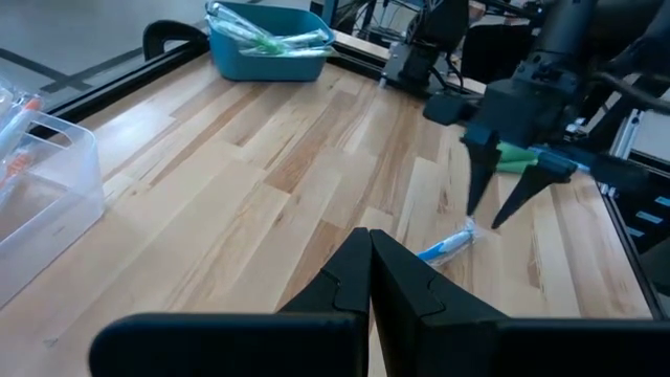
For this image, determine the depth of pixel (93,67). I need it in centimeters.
Approx. 202.0 centimeters
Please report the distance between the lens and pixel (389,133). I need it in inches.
Approx. 21.9 inches
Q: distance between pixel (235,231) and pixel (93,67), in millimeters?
Approx. 2294 millimeters
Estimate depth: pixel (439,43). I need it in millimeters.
Approx. 615 millimeters
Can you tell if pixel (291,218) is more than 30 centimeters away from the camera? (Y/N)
Y
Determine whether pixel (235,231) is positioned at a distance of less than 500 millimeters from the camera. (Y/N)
Y
